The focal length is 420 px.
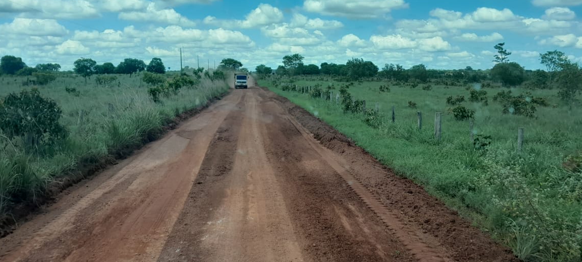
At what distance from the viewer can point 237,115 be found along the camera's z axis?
869 inches

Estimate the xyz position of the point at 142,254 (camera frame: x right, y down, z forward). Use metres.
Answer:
(-1.82, 1.52, 5.15)

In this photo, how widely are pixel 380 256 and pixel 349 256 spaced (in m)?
0.38

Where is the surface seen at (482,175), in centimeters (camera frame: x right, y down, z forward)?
(328, 76, 732)

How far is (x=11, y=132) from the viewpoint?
8.88 meters

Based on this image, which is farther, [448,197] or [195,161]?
[195,161]

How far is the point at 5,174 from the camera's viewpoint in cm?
681

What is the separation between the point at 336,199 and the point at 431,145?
5.82 metres

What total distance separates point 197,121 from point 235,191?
40.1 ft

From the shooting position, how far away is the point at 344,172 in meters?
9.64

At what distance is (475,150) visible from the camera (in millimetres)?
10352

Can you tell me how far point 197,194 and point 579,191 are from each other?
632 cm

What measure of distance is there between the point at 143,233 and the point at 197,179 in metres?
3.00

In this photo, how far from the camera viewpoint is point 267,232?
19.4ft

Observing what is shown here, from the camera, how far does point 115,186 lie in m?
8.32

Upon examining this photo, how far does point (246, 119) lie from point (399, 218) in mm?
14581

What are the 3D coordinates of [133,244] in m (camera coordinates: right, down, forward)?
(-2.05, 1.48, 5.45)

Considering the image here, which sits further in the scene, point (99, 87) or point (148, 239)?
point (99, 87)

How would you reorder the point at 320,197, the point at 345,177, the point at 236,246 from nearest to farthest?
1. the point at 236,246
2. the point at 320,197
3. the point at 345,177

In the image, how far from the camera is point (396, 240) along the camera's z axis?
5.70 m

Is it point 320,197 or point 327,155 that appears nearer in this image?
point 320,197

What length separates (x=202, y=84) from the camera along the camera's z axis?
41.2 metres

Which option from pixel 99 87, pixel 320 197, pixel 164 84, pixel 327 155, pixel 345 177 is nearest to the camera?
pixel 320 197
